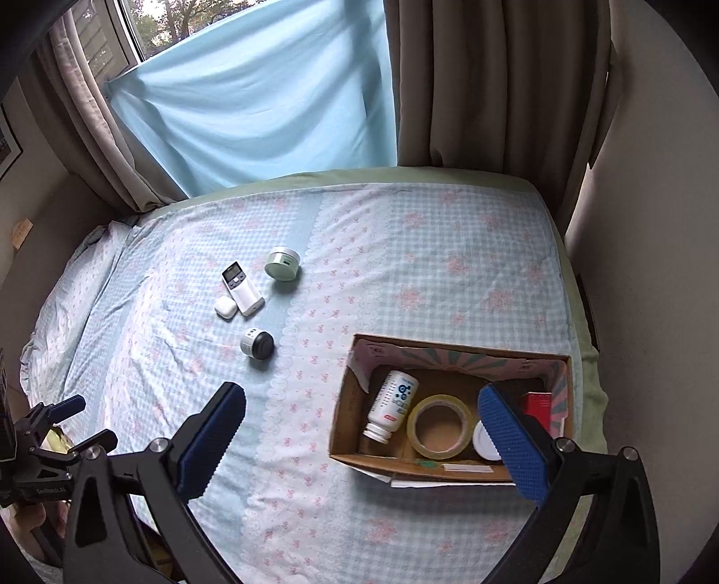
[request] What's the distance from my viewpoint to the cardboard box @ (x=454, y=465)? No need to be exact.
[reply] about 31 centimeters
[request] How far back from the lens is the white bottle @ (x=393, y=404)? No need to be exact.
[reply] about 37 centimeters
[request] Checking: how far is pixel (x=561, y=217) from my camera right now? No need to be exact.
[reply] about 65 centimeters
[request] How far would I have to move to get from pixel (x=561, y=217) to the white bottle @ (x=393, y=404) in a straight line? No need to be exact.
[reply] about 76 centimeters
[request] I'd like to know which is nearer the camera: pixel (x=338, y=349) or pixel (x=312, y=111).
[reply] pixel (x=338, y=349)
